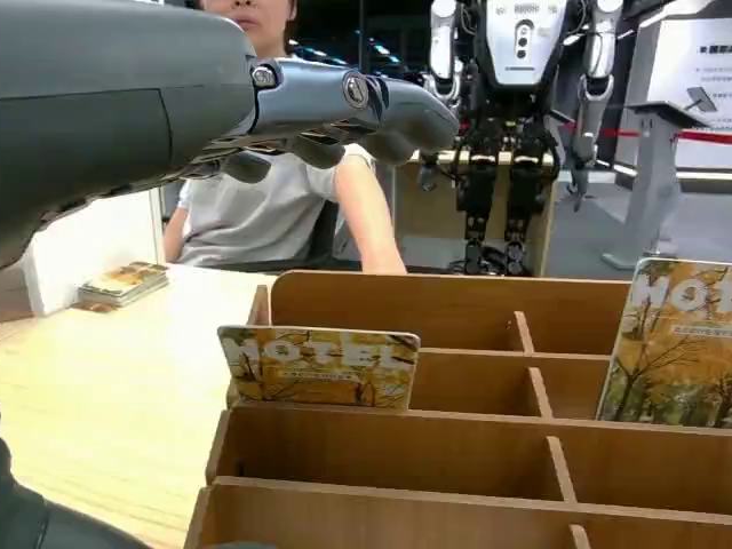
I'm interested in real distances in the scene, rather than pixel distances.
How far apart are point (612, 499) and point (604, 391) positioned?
37 mm

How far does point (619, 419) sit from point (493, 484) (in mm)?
57

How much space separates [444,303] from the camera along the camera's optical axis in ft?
0.687

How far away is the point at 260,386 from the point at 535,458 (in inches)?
3.56

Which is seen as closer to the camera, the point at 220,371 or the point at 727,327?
the point at 727,327

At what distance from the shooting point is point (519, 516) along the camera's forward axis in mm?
133

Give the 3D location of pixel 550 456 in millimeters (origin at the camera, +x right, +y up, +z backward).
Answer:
(55, -55, -153)

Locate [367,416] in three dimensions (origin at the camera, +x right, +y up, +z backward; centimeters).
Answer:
(0.0, -4.5, -15.8)

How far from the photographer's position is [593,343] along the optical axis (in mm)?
211

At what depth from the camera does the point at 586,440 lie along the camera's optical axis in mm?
159

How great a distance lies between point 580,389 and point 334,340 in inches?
4.04

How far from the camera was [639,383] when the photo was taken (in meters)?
0.182

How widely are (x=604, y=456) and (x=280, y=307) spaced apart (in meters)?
0.129

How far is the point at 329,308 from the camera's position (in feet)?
0.694

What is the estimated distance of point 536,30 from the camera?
209.4 cm

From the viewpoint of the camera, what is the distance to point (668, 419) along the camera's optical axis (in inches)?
7.33

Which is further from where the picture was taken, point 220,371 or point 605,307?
point 220,371

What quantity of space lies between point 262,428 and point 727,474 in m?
0.144

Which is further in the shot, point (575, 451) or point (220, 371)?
point (220, 371)

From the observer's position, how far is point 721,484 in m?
0.161

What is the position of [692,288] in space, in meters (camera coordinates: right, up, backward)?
(0.105, -0.005, -0.170)
